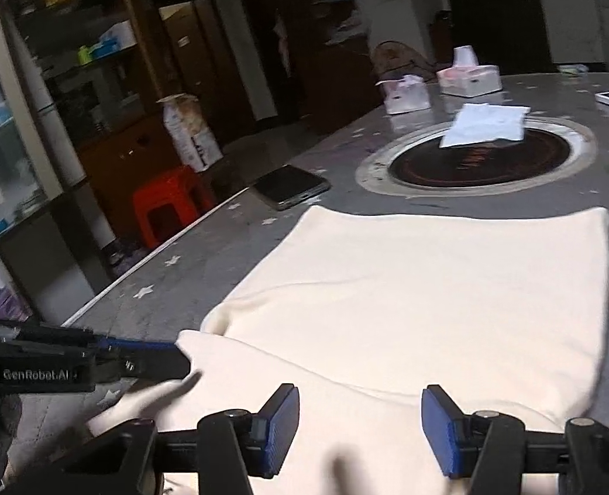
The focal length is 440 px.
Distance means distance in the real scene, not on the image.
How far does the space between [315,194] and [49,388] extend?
413mm

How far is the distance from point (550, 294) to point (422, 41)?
14.011ft

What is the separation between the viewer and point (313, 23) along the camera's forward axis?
3.56m

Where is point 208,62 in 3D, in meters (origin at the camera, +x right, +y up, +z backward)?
(-1.146, 2.135, -4.635)

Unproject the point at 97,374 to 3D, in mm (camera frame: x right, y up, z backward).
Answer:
(-105, -60, -193)

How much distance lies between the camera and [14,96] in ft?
4.57

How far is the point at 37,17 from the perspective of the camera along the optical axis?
5.980 ft

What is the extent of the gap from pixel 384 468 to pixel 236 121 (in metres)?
5.01

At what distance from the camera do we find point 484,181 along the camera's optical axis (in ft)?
1.42

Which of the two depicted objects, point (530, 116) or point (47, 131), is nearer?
point (530, 116)

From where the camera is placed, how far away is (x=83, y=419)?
0.29m

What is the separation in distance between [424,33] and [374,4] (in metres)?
0.58

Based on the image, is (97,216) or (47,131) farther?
(97,216)

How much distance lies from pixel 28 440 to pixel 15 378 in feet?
0.63

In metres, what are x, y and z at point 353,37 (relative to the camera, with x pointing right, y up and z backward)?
(0.429, 2.085, -3.933)

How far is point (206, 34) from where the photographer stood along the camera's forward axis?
4.59 meters

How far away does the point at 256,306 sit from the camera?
13.10 inches

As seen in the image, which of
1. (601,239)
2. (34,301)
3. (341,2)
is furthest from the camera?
(341,2)

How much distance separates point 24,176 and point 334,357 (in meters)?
1.74

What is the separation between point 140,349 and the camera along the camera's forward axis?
228mm

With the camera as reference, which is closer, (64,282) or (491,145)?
(491,145)

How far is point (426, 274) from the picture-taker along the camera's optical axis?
0.976 ft

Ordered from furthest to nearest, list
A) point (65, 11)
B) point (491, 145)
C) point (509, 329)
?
point (65, 11) → point (491, 145) → point (509, 329)
